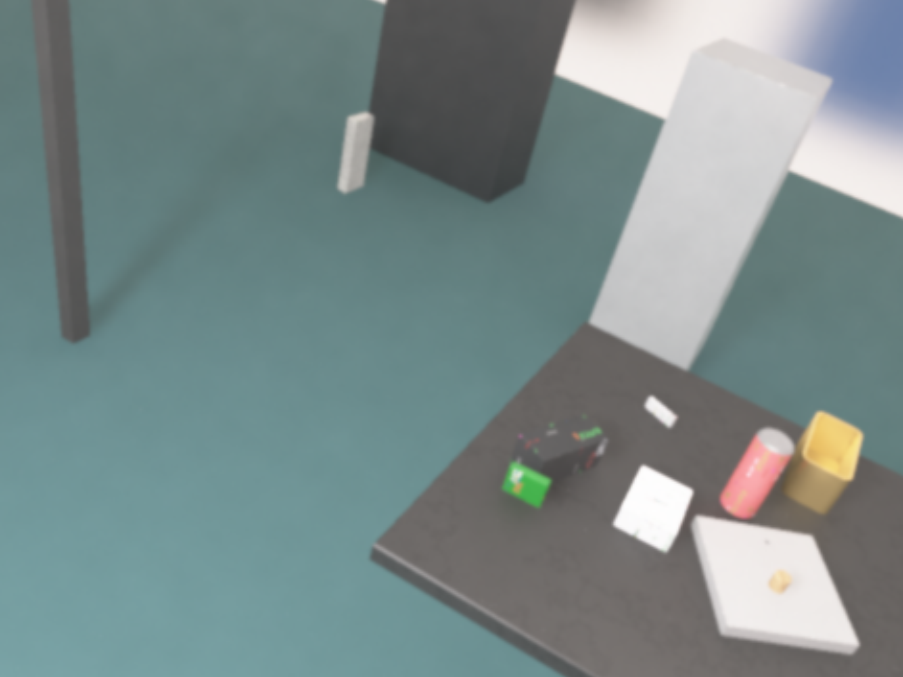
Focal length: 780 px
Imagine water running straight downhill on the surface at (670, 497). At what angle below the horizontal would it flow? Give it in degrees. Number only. 0
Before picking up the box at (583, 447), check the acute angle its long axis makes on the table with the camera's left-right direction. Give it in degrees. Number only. 34
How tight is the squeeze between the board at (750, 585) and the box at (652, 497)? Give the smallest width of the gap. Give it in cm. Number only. 1.9
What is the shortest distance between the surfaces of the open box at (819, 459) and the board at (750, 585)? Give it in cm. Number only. 8.9
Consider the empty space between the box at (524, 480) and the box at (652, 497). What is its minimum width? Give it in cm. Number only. 10.1
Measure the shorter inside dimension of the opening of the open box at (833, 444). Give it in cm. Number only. 7.1
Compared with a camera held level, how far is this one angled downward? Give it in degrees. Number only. 33
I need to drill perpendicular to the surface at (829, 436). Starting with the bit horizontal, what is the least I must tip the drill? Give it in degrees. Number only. 0
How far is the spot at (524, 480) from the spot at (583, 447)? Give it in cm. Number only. 10.5
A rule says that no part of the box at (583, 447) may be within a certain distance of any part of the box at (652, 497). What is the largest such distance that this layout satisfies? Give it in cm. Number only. 5.9
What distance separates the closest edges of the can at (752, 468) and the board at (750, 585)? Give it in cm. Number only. 2.8
